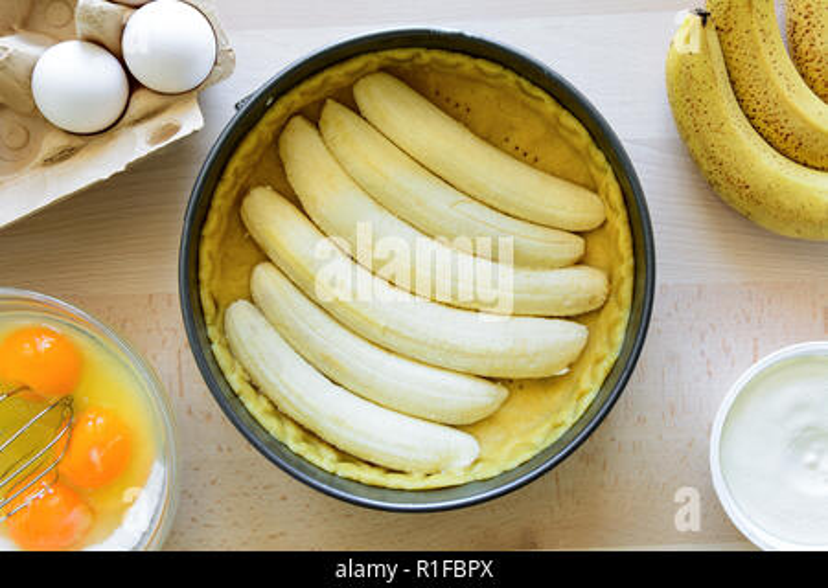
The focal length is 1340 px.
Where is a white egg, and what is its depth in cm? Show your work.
Position in the image: (80, 87)
Opposite edges: (37, 63), (122, 111)
Apparent size = √((122 − 37)² + (111 − 63)²) = 98 px
Real size ≈ 4.6 cm
Depth = focal length × real size / apparent size = 1340 × 4.6 / 98 = 62.9 cm
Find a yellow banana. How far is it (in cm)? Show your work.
Position in the image: (407, 309)
Opposite edges: (245, 225), (558, 372)
Apparent size = √((558 − 245)² + (372 − 225)²) = 346 px
Real size ≈ 17.2 cm
Depth = focal length × real size / apparent size = 1340 × 17.2 / 346 = 66.6 cm
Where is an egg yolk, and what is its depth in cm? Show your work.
Position in the image: (96, 449)
Opposite edges: (78, 486), (115, 414)
Apparent size = √((115 − 78)² + (486 − 414)²) = 81 px
Real size ≈ 4.0 cm
Depth = focal length × real size / apparent size = 1340 × 4.0 / 81 = 66.2 cm
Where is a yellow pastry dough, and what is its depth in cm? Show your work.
Position in the image: (501, 127)
Opposite edges: (276, 101), (589, 399)
Apparent size = √((589 − 276)² + (399 − 101)²) = 432 px
Real size ≈ 21.6 cm
Depth = focal length × real size / apparent size = 1340 × 21.6 / 432 = 67.0 cm
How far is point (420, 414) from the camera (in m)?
0.668
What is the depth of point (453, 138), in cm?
66.6
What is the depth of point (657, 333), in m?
0.684
